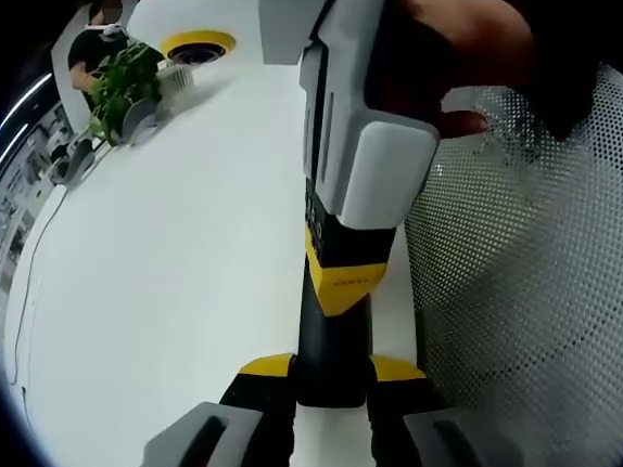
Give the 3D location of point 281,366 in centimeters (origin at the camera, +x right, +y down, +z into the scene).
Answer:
(-1.4, 5.8, 8.9)

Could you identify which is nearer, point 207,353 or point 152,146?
point 207,353

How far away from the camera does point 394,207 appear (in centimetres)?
6.0

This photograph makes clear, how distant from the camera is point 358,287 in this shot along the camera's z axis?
3.43 inches

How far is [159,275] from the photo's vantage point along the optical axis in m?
0.163

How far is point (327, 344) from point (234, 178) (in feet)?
0.611

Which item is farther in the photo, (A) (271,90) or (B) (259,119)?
(A) (271,90)

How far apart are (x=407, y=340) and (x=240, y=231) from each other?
148 millimetres

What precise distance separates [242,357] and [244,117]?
0.338 meters

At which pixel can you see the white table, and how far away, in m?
[170, 267], 0.167 m

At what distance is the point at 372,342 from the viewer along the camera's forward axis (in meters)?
0.121

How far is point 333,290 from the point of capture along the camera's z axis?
0.285 feet

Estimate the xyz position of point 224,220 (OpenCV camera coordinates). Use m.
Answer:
(-0.077, -0.012, 0.191)

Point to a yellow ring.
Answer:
(198, 47)

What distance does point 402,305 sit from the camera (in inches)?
5.32

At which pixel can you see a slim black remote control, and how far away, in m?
[328, 337], 0.109 m

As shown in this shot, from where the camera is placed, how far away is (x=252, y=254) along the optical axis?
16.8 centimetres

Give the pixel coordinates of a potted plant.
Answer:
(122, 82)

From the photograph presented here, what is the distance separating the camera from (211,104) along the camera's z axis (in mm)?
406

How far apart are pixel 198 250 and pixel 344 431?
16.9 centimetres

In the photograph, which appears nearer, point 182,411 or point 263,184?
point 182,411
